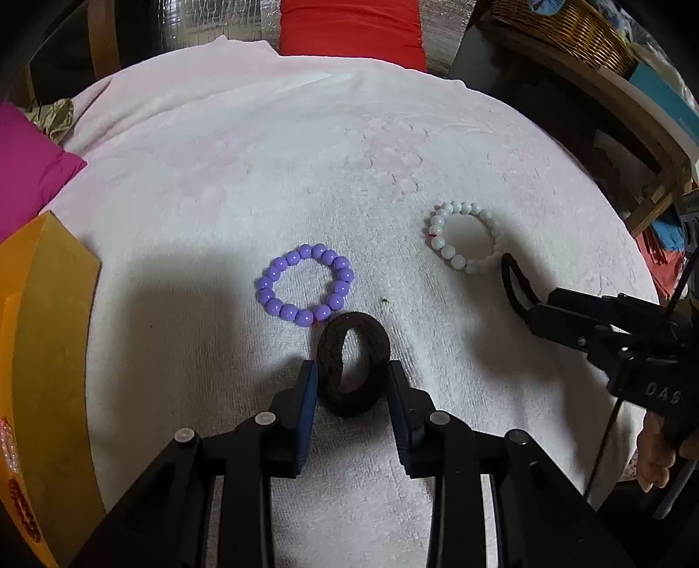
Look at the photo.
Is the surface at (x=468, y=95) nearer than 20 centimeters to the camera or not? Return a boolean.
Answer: False
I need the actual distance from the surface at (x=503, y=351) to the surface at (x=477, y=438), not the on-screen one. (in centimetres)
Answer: Straight line: 8.9 centimeters.
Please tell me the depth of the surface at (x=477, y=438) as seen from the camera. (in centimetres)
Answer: Close to 7.1 centimeters.
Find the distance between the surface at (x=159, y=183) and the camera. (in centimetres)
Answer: I'd estimate 17.1 centimeters.
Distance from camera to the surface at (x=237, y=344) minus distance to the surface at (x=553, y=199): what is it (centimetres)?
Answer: Around -11.7 centimeters, I think.
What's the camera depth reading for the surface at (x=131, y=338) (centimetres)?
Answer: Close to 11.5 centimeters.
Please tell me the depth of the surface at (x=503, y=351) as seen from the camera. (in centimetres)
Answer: The surface at (x=503, y=351) sits about 14.1 centimeters away.
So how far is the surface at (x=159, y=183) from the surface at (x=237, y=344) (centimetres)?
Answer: roughly 16.6 centimeters
